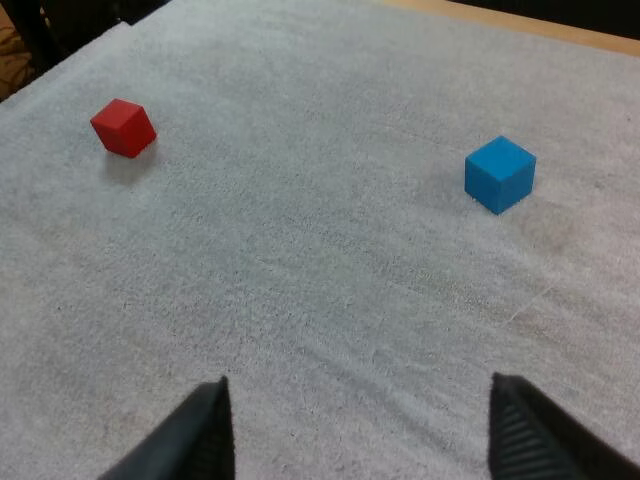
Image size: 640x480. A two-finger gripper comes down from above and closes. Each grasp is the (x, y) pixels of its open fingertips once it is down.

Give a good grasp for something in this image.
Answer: [[444, 182], [552, 178]]

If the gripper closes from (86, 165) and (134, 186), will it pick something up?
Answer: No

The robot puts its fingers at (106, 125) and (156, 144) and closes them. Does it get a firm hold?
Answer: Yes

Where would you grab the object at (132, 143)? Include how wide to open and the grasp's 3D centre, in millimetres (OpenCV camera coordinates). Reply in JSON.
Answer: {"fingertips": [[96, 140], [161, 128]], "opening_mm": 69, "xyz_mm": [-207, -120, 639]}

